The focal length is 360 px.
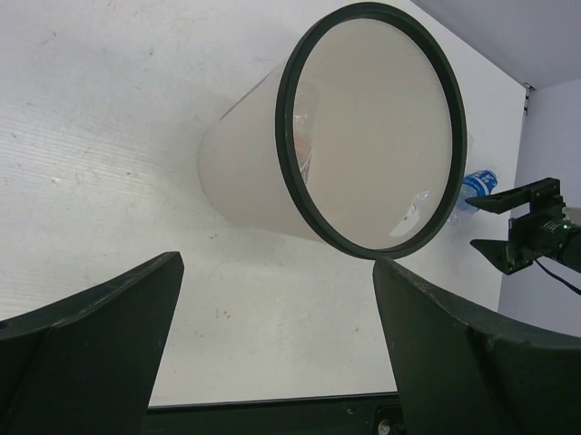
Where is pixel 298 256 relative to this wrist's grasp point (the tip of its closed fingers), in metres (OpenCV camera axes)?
(0.019, 0.035, 0.381)

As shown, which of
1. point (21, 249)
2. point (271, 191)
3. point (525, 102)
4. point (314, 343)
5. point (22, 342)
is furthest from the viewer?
point (525, 102)

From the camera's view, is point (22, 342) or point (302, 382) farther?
point (302, 382)

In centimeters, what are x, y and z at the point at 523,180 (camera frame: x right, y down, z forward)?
(59.3, -10.3, 89.1)

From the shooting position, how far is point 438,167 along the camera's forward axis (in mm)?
337

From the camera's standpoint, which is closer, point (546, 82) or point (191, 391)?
point (191, 391)

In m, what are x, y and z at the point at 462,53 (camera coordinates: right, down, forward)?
(0.360, -0.350, 0.731)

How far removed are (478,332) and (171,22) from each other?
1.575 ft

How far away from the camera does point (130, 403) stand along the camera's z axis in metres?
0.10

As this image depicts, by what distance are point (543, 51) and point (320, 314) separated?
758 millimetres

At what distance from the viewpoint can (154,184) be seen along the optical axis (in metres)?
0.42

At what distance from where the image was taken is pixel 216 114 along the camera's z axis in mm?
461

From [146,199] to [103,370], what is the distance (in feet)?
1.18

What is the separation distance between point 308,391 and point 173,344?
9.04 inches

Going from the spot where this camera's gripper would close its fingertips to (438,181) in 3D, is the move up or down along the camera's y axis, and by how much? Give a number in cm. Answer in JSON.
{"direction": "up", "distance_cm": 5.5}

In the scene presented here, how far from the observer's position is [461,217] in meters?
0.74

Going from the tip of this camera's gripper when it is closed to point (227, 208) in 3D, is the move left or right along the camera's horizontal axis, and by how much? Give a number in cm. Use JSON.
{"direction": "left", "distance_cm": 7.0}

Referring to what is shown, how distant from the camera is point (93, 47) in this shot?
38.8 cm

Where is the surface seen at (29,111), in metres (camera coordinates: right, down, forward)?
(-0.264, -0.113, 0.359)

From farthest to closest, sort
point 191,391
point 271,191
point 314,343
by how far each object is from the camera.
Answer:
point 314,343, point 191,391, point 271,191

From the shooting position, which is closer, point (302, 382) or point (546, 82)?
point (302, 382)

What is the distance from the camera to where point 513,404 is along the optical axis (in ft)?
0.21

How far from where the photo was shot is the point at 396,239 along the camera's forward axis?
0.993ft

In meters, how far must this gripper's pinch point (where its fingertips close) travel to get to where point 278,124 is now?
0.12

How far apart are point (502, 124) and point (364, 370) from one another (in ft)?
2.08

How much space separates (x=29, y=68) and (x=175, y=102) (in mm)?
147

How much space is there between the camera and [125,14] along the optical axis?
0.40 metres
